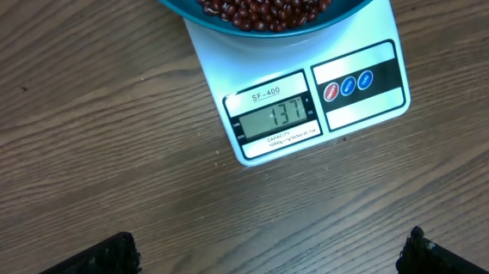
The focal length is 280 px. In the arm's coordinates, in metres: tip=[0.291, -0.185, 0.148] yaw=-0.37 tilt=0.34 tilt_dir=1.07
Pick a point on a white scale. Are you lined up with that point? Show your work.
White scale: at (306, 88)
Going straight down, the gripper lands at: (266, 166)
Offset right in the image ≈ 0.032 m
Offset up in the image ≈ 0.068 m
Image right, in the arm's axes = (cos(yaw), sin(yaw)) = (cos(-0.37), sin(-0.37)) = (0.932, -0.362)
Image up, in the arm's axes = (-sin(yaw), cos(yaw)) = (0.362, 0.932)
Move = offset right × image right + offset up × image up = 0.032 × (0.932, -0.362) + 0.068 × (0.362, 0.932) = (0.054, 0.052) m
Goal = tip + move = (0.291, -0.185) + (0.054, 0.052) = (0.345, -0.133) m
Length of the move = √(0.054² + 0.052²) = 0.075 m
Lined up (within 0.02 m)? 0.075 ≥ 0.02, so no
